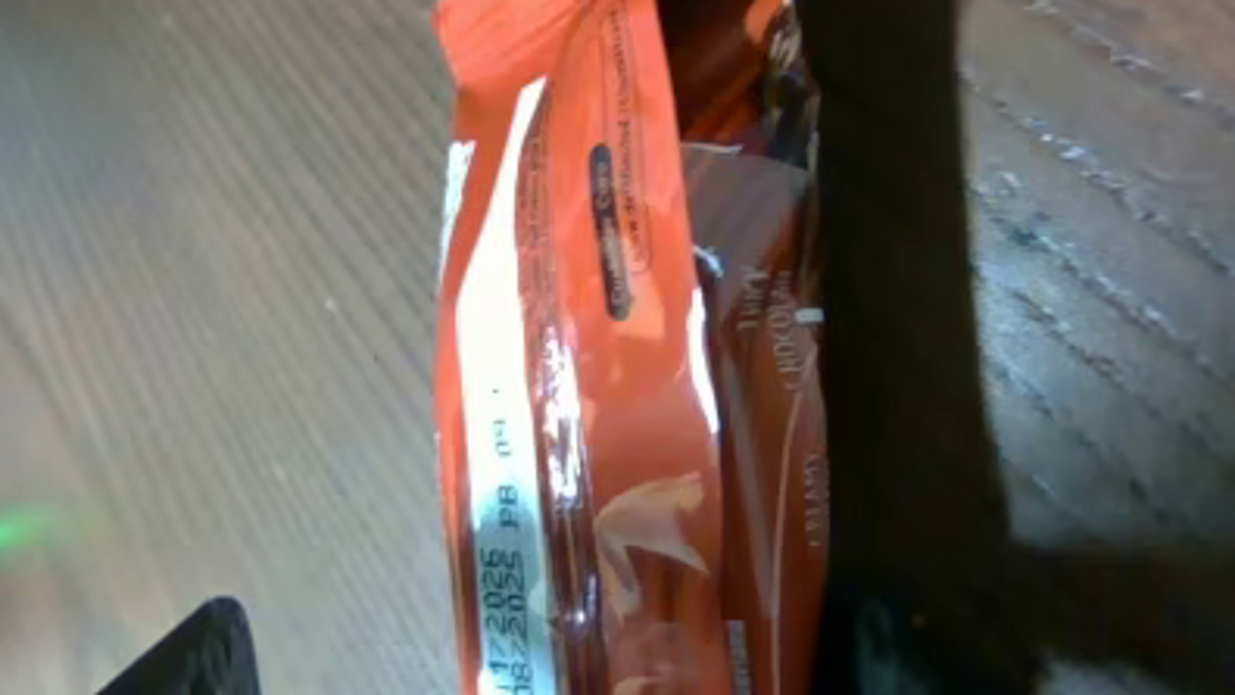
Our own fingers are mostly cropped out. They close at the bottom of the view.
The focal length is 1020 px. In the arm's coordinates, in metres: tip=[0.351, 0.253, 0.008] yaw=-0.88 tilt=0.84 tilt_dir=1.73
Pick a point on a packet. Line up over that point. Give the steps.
Packet: at (625, 490)
Spot straight below the gripper: (519, 675)
Gap right in the picture ≈ 0.015 m
Gap up in the picture ≈ 0.020 m
Picture right, in the arm's axes = (cos(yaw), sin(yaw)) = (cos(-0.88), sin(-0.88)) = (0.637, -0.771)
Picture up, in the arm's axes = (-sin(yaw), cos(yaw)) = (0.771, 0.637)
Move = gap right × picture right + gap up × picture up = 0.015 × (0.637, -0.771) + 0.020 × (0.771, 0.637) = (0.025, 0.001) m
Goal = tip + move = (0.351, 0.253) + (0.025, 0.001) = (0.376, 0.254) m
Distance to move = √(0.025² + 0.001²) = 0.025 m
Lined up before the move (within 0.02 m)? 0.025 ≥ 0.02, so no
